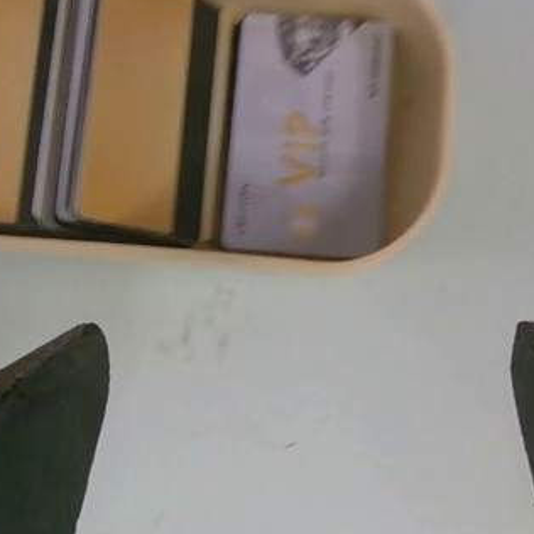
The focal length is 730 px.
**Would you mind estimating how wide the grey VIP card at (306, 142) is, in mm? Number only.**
55

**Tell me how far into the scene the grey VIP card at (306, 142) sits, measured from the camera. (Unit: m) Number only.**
0.254

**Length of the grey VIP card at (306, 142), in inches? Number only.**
3.4

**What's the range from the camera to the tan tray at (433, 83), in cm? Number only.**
23.6

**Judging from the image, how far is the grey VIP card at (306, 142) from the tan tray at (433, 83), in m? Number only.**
0.048

